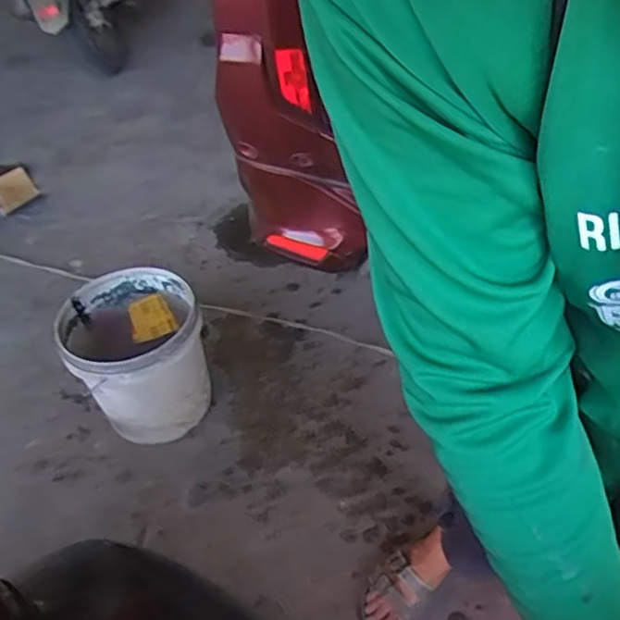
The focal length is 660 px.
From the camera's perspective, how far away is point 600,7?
20.1 cm

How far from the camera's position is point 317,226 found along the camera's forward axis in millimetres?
1251

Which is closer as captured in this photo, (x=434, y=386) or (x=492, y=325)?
(x=492, y=325)

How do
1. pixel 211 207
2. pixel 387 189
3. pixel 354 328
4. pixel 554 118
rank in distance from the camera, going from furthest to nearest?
pixel 211 207
pixel 354 328
pixel 387 189
pixel 554 118

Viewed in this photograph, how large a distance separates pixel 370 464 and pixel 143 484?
502 mm

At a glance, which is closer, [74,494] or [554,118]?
[554,118]

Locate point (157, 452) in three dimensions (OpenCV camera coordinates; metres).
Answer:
(-0.349, 0.326, 1.509)

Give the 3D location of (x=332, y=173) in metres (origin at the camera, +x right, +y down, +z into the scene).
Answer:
(0.041, -0.247, 1.189)

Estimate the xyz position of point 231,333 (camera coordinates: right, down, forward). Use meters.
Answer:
(-0.208, 0.063, 1.750)

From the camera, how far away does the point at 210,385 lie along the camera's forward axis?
155.5cm

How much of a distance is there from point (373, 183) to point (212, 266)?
1.670 m

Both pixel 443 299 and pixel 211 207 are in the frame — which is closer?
pixel 443 299

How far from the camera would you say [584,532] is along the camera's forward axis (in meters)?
0.366

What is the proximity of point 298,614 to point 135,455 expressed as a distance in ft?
1.727

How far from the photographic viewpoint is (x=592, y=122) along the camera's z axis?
0.224 metres

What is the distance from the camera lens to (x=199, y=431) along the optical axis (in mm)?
1542

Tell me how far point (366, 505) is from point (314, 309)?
0.585 meters

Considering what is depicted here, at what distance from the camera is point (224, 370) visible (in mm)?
1656

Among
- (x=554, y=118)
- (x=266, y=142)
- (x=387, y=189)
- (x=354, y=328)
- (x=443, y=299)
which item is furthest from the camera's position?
(x=354, y=328)

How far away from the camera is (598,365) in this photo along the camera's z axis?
35.2 centimetres

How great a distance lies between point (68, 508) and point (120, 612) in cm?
79.2

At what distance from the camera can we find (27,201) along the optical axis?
2.284 m

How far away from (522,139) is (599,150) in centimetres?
2.9
